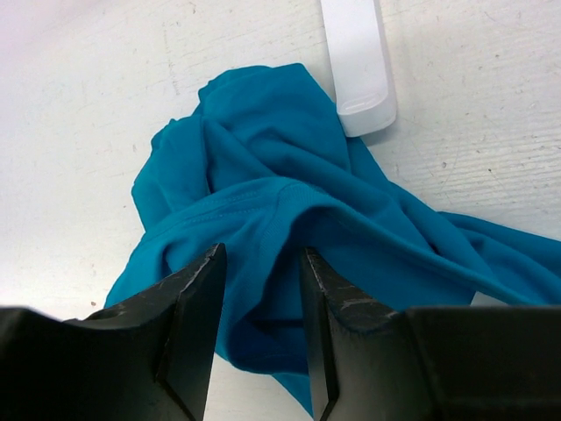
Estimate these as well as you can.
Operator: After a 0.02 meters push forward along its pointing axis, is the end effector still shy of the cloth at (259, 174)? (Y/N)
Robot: Y
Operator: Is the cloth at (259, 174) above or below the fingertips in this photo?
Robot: above
